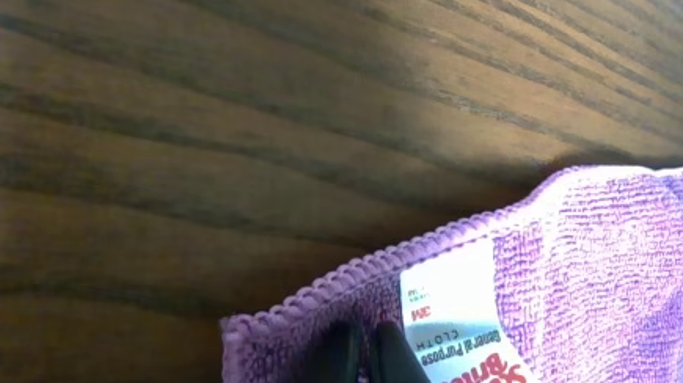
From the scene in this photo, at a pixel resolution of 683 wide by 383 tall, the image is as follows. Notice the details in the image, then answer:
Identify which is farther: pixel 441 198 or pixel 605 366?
pixel 605 366

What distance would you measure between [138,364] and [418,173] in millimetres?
63

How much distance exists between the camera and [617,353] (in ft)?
0.484

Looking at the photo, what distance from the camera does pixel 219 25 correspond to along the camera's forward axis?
0.083 m

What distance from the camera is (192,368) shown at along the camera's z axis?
3.34 inches

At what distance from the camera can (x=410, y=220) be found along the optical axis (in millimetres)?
109

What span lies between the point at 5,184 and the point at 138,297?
24mm

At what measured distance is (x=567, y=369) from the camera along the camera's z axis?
0.135m

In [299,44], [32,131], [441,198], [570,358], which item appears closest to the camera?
[32,131]

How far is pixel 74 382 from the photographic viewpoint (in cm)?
7.6

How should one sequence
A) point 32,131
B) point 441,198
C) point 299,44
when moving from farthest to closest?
point 441,198, point 299,44, point 32,131

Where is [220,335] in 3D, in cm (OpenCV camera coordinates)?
(-2.0, 2.4, 8.7)

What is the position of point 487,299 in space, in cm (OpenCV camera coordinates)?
(3.4, 2.5, 11.7)

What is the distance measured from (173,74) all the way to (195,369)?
0.157 feet

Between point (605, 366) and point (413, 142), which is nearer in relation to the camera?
point (413, 142)

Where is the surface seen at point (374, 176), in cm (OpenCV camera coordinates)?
(0.7, -0.3, 10.3)

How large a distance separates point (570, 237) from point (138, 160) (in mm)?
107

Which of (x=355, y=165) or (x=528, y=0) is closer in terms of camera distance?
(x=355, y=165)

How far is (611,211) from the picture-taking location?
0.458 feet

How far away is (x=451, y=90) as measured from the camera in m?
0.113

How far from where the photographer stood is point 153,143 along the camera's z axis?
0.260ft

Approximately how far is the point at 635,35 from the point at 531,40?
0.053 m

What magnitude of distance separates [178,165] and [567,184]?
9.5cm
